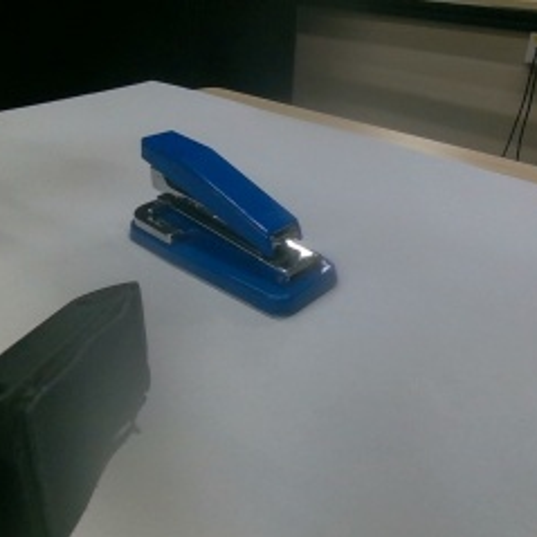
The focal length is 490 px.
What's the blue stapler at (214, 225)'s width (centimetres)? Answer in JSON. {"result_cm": 5.7}
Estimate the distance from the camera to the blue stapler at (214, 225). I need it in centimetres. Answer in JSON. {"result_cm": 27.4}
